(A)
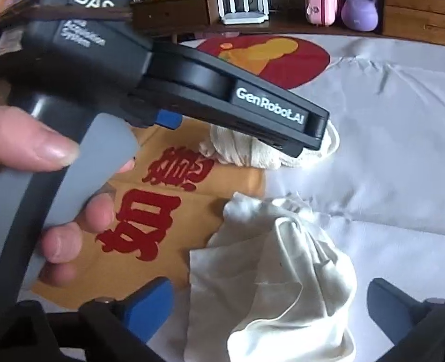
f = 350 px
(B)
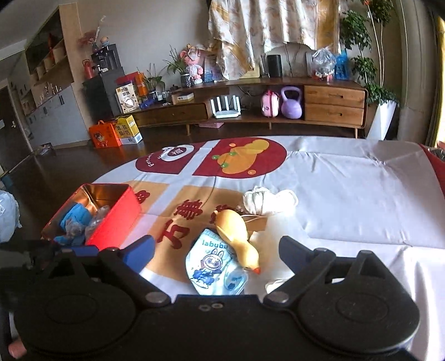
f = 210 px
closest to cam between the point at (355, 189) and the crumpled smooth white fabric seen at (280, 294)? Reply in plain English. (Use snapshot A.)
Of the point at (355, 189) and the crumpled smooth white fabric seen at (280, 294), the lower depth value goes to the crumpled smooth white fabric seen at (280, 294).
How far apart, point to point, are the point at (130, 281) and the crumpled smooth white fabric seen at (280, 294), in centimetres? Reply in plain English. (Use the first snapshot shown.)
The straight-line distance between the point at (130, 281) and the crumpled smooth white fabric seen at (280, 294) is 10.2 cm.
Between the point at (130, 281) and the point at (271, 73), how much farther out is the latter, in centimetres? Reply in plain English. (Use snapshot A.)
Measured from the camera, the point at (271, 73) sits behind the point at (130, 281) by 19.3 cm.
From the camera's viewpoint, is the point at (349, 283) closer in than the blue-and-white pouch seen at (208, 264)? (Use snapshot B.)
Yes
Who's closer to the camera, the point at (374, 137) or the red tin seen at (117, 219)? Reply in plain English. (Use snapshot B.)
Depth-wise, of the point at (374, 137) and the red tin seen at (117, 219), the nearer is the red tin seen at (117, 219).
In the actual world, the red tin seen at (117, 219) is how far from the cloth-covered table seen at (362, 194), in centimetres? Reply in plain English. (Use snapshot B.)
As the crow flies, the red tin seen at (117, 219) to the cloth-covered table seen at (362, 194) is 48.3 cm.
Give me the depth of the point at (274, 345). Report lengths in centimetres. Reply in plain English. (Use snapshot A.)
From the look of it, the point at (274, 345) is 14.5 cm from the camera.
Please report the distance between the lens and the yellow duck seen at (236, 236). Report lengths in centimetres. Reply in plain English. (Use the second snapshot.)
The yellow duck seen at (236, 236) sits 28.9 cm from the camera.
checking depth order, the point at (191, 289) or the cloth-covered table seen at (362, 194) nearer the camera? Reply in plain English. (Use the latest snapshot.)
In the depth comparison of the point at (191, 289) and the cloth-covered table seen at (362, 194), the closer one is the point at (191, 289).
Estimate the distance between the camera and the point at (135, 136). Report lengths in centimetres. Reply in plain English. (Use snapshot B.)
The point at (135, 136) appears at a camera distance of 209.7 cm.
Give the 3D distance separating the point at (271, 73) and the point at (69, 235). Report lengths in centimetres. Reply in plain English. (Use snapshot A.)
The estimated distance from the point at (69, 235) to the point at (271, 73) is 33.3 cm.
